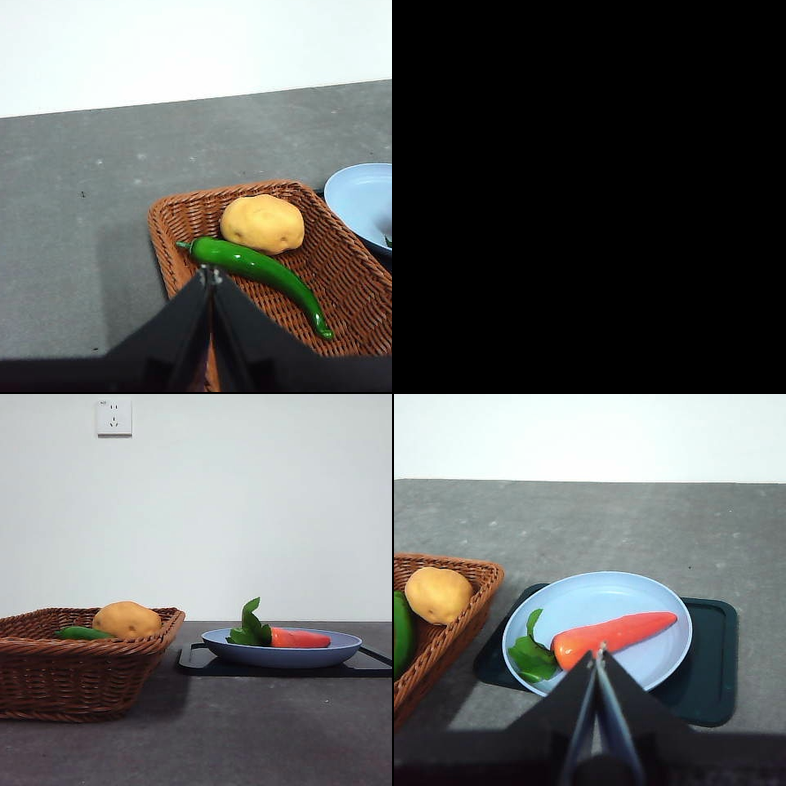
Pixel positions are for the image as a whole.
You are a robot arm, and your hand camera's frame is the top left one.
Point 100,215 is how far from the camera in cm? Number only.
51.6
The yellow-brown potato located at 261,223 is how far from the camera in cm? Number only.
40.3
The light blue plate located at 372,199 is how far from the camera in cm? Number only.
53.9
Point 14,168 is how far from the camera in cm? Number only.
60.4
The long green pepper located at 261,270 is how far from the camera in cm? Number only.
39.2
The wicker basket located at 346,296 is how far from the camera in cm? Number only.
37.7
Depth reading at point 245,350 in cm? Number only.
8.0
